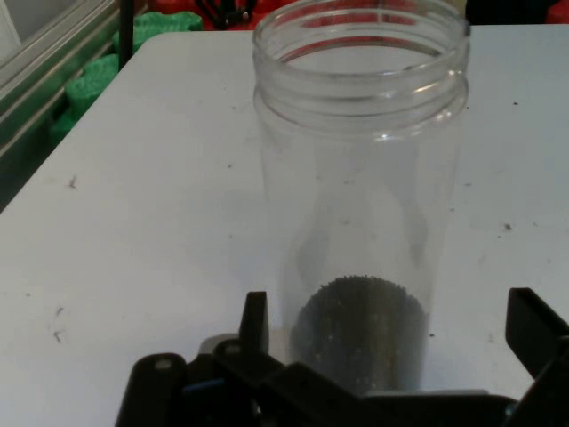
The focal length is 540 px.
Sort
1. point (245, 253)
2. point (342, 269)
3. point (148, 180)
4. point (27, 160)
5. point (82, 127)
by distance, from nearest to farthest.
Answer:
point (342, 269), point (245, 253), point (148, 180), point (82, 127), point (27, 160)

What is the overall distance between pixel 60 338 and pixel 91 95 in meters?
0.43

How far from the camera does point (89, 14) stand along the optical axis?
0.77m

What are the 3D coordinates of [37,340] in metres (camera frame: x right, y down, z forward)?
(-0.140, 0.072, 0.308)

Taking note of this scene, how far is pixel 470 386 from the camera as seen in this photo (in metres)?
0.26

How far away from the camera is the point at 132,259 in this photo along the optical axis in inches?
13.88

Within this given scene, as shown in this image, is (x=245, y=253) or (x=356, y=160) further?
(x=245, y=253)

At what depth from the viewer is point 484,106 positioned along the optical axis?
1.509 ft

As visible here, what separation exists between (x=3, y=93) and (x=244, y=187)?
350mm

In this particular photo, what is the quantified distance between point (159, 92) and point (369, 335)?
0.40 meters

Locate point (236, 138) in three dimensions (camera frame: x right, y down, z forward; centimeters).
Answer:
(-4.0, -6.4, 45.7)

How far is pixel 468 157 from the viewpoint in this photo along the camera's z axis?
0.41 metres

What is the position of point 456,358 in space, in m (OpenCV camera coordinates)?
(0.087, 0.074, 0.275)

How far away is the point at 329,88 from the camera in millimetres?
138

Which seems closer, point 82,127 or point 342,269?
point 342,269

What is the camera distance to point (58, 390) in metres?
0.28

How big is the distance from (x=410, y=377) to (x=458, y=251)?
0.12 m

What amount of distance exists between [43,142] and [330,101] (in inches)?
23.88

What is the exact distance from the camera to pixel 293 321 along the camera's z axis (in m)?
0.21

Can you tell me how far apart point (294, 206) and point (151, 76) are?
443 mm

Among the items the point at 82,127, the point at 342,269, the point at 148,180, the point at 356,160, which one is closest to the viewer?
the point at 356,160

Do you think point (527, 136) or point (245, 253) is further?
point (527, 136)

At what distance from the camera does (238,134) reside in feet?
1.51
